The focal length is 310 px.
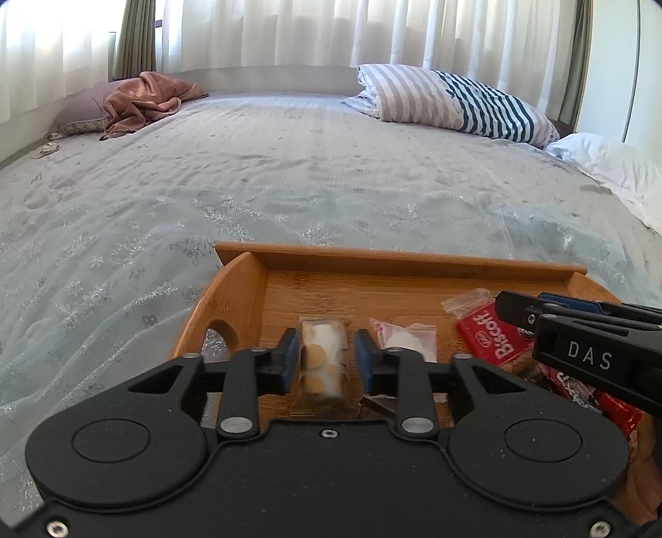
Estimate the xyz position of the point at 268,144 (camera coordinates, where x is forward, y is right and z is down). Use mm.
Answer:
(546, -115, -220)

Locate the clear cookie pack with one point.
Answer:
[324, 364]

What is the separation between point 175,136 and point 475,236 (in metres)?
0.62

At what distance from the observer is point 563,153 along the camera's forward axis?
920 mm

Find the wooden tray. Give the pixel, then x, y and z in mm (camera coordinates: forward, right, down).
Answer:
(413, 260), at (238, 66, 0)

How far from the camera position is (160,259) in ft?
0.70

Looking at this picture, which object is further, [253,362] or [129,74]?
[129,74]

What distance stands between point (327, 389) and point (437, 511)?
0.364 ft

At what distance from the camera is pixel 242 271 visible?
0.20 metres

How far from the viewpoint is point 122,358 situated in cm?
15.0

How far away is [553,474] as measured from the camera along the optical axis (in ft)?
0.12

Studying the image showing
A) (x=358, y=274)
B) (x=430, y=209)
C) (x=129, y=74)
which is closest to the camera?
(x=358, y=274)

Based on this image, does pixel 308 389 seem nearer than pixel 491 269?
Yes

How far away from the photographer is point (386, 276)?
24.0 centimetres

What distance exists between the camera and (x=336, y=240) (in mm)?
288

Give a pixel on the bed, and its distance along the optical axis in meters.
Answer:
[289, 174], 0.414 meters

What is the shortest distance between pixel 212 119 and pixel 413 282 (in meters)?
0.75

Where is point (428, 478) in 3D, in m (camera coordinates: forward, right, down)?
(0.043, 0.018, 0.039)

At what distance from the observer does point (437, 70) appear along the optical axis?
1100 millimetres

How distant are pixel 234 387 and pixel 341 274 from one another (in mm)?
166
